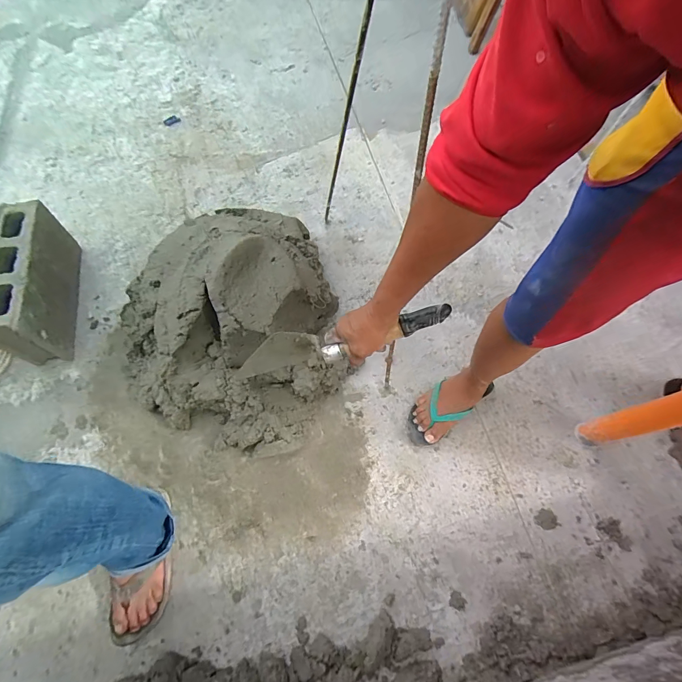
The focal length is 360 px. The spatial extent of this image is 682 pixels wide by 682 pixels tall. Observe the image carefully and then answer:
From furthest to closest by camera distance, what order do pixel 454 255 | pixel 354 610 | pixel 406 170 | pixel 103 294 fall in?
1. pixel 406 170
2. pixel 103 294
3. pixel 354 610
4. pixel 454 255

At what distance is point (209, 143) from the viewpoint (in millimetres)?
1436

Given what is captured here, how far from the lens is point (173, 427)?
90.8cm

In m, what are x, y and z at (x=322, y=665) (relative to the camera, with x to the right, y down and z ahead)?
(-0.036, 0.631, 0.700)

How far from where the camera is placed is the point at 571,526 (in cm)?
82.0

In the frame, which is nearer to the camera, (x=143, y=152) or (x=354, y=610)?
(x=354, y=610)

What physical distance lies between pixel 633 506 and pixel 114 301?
1509 mm

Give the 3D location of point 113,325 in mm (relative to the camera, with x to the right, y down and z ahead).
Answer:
(-675, -46, 1069)

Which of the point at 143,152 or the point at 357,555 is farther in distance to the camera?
the point at 143,152

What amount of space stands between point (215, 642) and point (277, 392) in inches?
20.88

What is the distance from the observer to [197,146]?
1.437 m

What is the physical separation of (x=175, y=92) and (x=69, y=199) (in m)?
0.724

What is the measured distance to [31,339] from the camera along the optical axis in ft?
2.962

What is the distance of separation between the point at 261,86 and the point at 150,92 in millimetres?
537

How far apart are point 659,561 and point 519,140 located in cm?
100.9

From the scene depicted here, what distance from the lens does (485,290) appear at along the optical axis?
109.0 cm

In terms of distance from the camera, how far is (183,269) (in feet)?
2.783

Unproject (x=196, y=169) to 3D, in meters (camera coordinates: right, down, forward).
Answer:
(-0.551, -0.652, 1.371)

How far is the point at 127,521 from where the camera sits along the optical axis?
0.576 m

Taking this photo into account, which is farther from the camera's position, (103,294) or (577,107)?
(103,294)

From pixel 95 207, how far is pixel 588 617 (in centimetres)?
185.6

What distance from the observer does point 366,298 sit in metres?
1.083

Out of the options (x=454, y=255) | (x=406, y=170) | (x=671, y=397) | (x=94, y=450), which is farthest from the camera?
(x=406, y=170)
